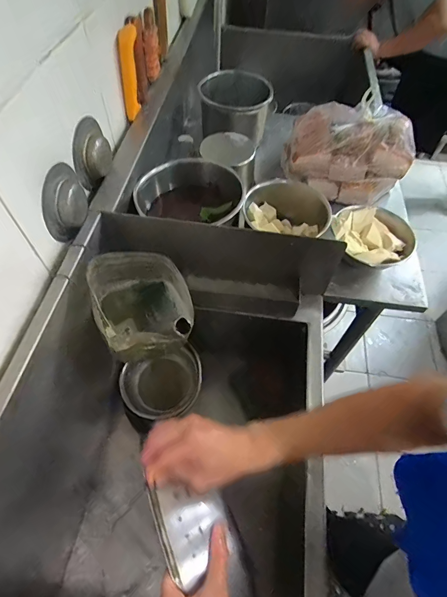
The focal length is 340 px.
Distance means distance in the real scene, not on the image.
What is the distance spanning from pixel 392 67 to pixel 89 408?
6.520ft

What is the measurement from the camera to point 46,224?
0.467m

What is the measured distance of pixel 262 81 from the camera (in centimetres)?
76.8

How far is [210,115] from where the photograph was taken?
84.5cm

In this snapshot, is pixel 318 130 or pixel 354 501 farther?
pixel 354 501

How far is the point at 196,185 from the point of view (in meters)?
0.660

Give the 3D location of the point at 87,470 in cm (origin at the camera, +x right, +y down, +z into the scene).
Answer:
(-25.4, 32.1, 63.8)

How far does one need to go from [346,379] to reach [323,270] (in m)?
1.076

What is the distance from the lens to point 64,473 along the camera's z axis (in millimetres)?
611

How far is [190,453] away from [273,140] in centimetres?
85.8

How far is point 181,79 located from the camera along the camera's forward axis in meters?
0.904

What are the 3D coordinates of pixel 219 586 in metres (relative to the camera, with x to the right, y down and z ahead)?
(-0.004, 0.288, 0.342)

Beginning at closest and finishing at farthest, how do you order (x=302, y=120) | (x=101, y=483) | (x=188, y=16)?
(x=101, y=483)
(x=302, y=120)
(x=188, y=16)

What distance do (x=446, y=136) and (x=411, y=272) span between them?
5.600 feet

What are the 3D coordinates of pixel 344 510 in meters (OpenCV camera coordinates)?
(0.436, 0.765, 1.234)

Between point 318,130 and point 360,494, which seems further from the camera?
point 360,494

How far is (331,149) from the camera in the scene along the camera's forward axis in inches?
27.42

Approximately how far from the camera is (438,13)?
102.8cm

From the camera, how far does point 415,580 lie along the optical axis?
270 millimetres

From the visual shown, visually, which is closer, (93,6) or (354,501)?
(93,6)

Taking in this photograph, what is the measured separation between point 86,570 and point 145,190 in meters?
0.661

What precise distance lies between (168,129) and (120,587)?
2.915ft

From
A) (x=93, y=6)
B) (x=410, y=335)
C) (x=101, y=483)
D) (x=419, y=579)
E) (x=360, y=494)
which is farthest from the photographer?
(x=410, y=335)
